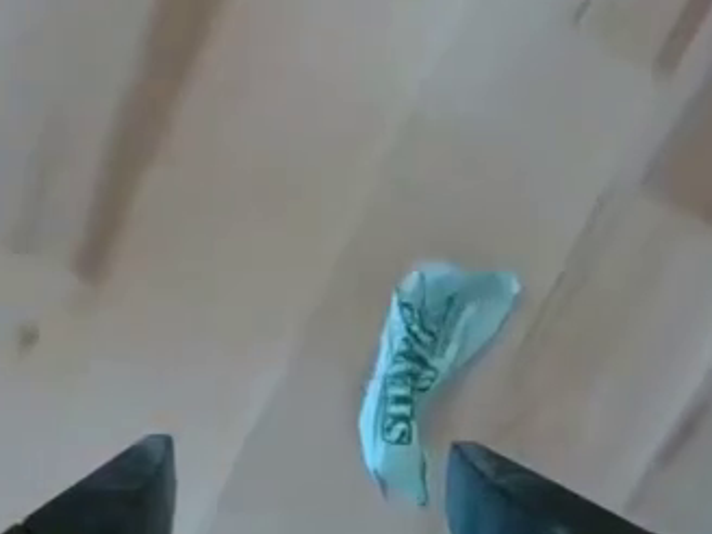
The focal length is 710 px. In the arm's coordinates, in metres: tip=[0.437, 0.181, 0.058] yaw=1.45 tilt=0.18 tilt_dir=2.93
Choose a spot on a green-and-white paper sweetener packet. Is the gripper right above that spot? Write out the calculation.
Green-and-white paper sweetener packet: pixel (452, 304)
Where the gripper would land: (297, 401)
Error right in the picture ≈ 0.035 m
Error up in the picture ≈ 0.022 m
Picture right, in the arm's axes = (cos(yaw), sin(yaw)) = (cos(1.45), sin(1.45)) = (0.121, 0.993)
Picture up, in the arm's axes = (-sin(yaw), cos(yaw)) = (-0.993, 0.121)
Move = error right × picture right + error up × picture up = 0.035 × (0.121, 0.993) + 0.022 × (-0.993, 0.121) = (-0.018, 0.037) m
New position = tip + move = (0.437, 0.181) + (-0.018, 0.037) = (0.419, 0.218) m
Length of the move = √((-0.018)² + 0.037²) = 0.041 m
Lined up (within 0.02 m)? 0.041 ≥ 0.02, so no
